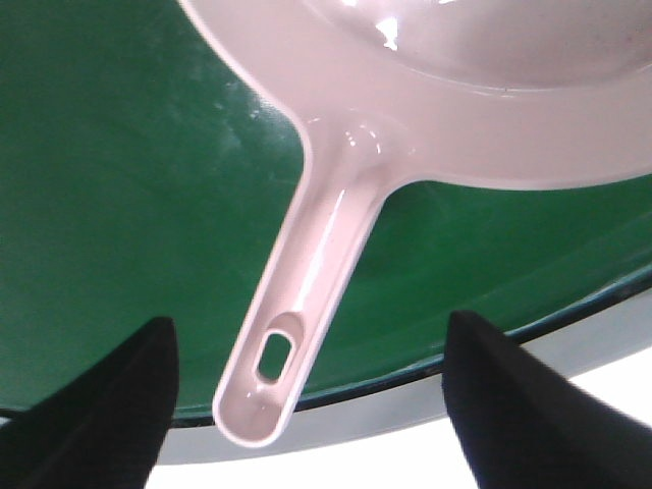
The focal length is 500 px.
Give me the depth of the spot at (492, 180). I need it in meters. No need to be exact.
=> 0.15 m.
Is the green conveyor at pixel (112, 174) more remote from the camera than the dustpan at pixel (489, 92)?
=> Yep.
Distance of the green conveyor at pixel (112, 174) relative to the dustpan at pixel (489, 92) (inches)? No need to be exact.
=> 8 in.
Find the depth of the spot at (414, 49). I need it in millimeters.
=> 201 mm.
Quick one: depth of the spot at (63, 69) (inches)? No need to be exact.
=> 10 in.
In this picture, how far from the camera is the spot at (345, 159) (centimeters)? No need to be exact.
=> 17 cm.
